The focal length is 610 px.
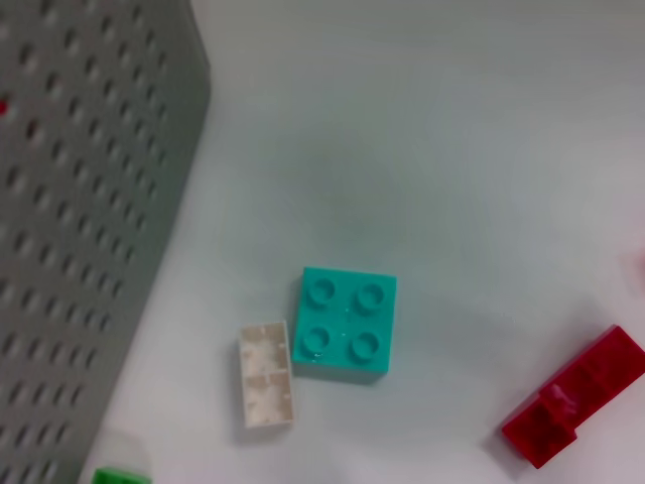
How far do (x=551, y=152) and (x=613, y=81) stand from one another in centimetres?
3.6

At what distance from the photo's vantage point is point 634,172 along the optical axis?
214 millimetres

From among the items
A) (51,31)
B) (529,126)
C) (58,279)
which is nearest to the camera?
(51,31)

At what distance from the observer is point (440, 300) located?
0.207 m

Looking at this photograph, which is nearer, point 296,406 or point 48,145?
point 48,145

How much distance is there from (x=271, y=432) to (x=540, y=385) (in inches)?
3.44

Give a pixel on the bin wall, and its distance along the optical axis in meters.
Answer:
(80, 201), 0.144 meters

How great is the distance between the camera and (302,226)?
21.5 centimetres

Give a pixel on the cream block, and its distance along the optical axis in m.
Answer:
(267, 375), 0.195 m

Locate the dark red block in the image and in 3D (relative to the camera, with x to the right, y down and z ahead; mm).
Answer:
(579, 393), at (80, 45, 188)

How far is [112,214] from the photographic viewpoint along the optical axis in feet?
0.529

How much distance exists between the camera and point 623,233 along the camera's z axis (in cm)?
20.9

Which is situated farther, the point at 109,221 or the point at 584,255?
the point at 584,255

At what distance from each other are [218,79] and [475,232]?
0.361 ft

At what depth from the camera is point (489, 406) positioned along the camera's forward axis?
0.648 feet

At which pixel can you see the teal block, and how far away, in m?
(345,322), 0.198 m

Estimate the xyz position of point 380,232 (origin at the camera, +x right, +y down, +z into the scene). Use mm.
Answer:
(22, -5, 213)

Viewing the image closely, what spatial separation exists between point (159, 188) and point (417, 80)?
0.103 meters

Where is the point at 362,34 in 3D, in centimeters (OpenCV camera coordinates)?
(1.7, -8.0, 23.3)

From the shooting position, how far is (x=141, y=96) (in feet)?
0.531

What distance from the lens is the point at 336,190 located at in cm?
21.8
